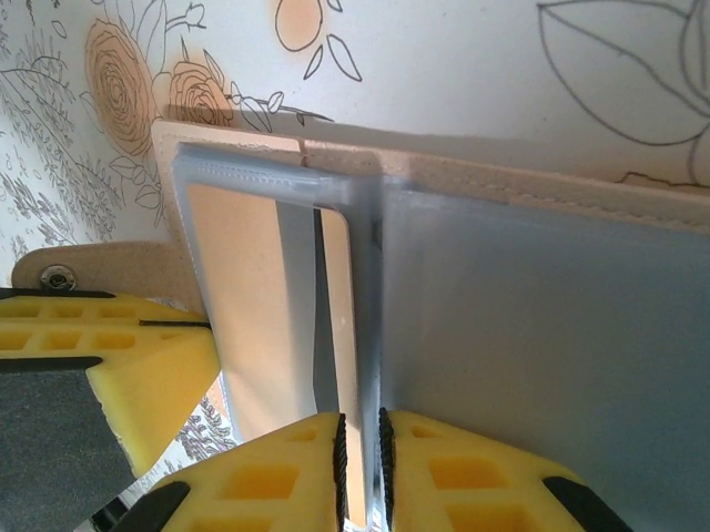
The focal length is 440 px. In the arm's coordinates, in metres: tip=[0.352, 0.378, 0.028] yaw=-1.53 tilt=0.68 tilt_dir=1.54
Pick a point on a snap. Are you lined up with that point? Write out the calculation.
Snap: pixel (61, 278)
Going straight down, the gripper lands at: (373, 421)
Gap right in the image ~ -0.110 m
Gap up in the image ~ 0.012 m
Image right, in the arm's axes = (cos(yaw), sin(yaw)) = (cos(-1.53), sin(-1.53)) = (0.041, -0.999)
Image up, in the arm's axes = (-sin(yaw), cos(yaw)) = (0.999, 0.041)
Move = gap right * image right + gap up * image up = -0.110 * (0.041, -0.999) + 0.012 * (0.999, 0.041) = (0.007, 0.110) m
Target = tip + move = (0.352, 0.378) + (0.007, 0.110) = (0.359, 0.488) m
Distance to move = sqrt(0.007**2 + 0.110**2) = 0.110 m
Lined up (within 0.02 m)? 0.110 >= 0.02, so no
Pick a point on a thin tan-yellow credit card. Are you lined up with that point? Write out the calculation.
Thin tan-yellow credit card: pixel (341, 300)
Going straight down, the gripper lands at: (373, 421)
Gap right in the image ~ -0.008 m
Gap up in the image ~ 0.028 m
Image right, in the arm's axes = (cos(yaw), sin(yaw)) = (cos(-1.53), sin(-1.53)) = (0.041, -0.999)
Image up, in the arm's axes = (-sin(yaw), cos(yaw)) = (0.999, 0.041)
Move = gap right * image right + gap up * image up = -0.008 * (0.041, -0.999) + 0.028 * (0.999, 0.041) = (0.028, 0.009) m
Target = tip + move = (0.352, 0.378) + (0.028, 0.009) = (0.380, 0.387) m
Distance to move = sqrt(0.028**2 + 0.009**2) = 0.029 m
Lined up (within 0.02 m)? 0.029 >= 0.02, so no
